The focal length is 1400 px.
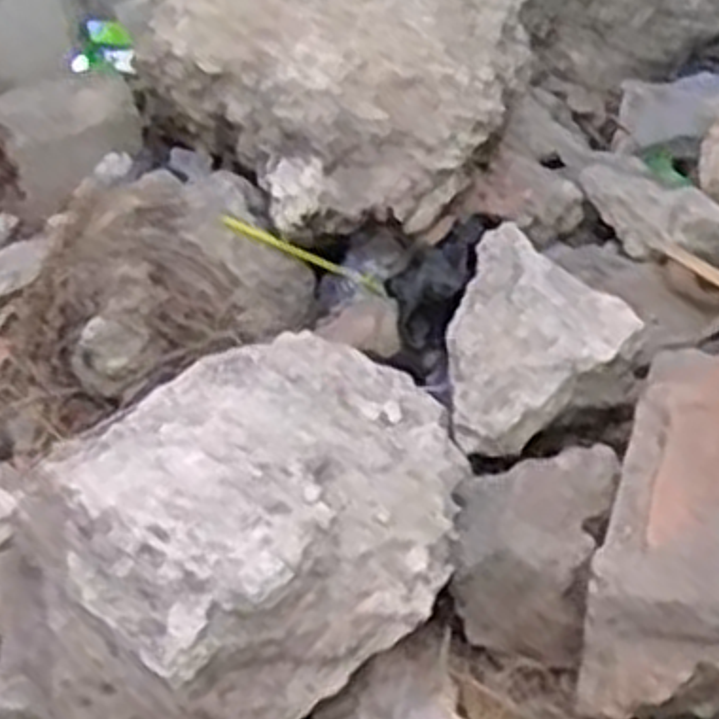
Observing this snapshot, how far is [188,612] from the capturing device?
0.88m

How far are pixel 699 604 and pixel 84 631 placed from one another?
1.294 ft

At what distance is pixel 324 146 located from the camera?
1.24 metres

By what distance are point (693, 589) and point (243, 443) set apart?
0.32 m

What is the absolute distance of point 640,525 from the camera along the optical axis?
39.54 inches

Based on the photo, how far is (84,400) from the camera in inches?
49.11

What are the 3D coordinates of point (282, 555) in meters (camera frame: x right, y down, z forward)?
(-0.048, 0.123, 0.915)

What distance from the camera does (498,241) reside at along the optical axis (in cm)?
120.0

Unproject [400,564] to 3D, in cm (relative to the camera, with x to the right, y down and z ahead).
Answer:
(2.9, 14.1, 99.4)

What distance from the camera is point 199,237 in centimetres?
127.5

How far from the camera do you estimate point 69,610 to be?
942mm

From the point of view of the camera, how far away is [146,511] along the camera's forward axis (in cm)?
92.9

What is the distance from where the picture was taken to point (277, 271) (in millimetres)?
1298

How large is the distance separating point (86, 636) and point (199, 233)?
45.4 cm

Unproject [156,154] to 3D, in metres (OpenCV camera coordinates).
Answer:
(-0.211, -0.214, 1.454)

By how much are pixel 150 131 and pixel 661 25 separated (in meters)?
0.59
